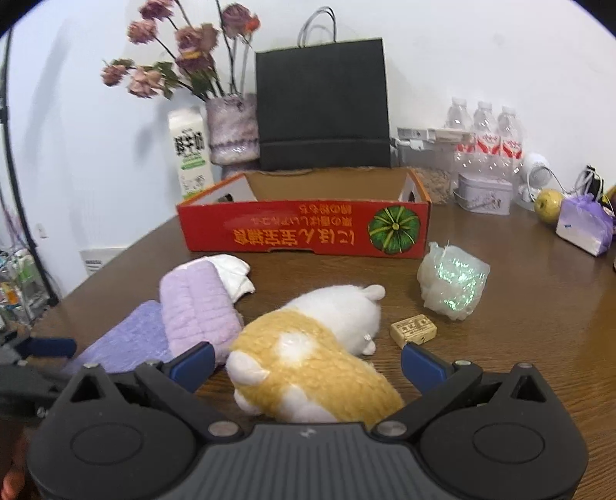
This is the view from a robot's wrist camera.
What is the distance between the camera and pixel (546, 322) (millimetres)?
Approx. 200 millimetres.
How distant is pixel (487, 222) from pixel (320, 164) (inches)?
Approx. 12.8 inches.
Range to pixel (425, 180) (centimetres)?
Approx. 48.2 centimetres.
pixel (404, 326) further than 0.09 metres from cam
Yes.
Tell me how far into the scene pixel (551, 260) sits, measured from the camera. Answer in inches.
Approx. 11.7 inches.
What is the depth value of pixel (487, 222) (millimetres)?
Approx. 419 millimetres.
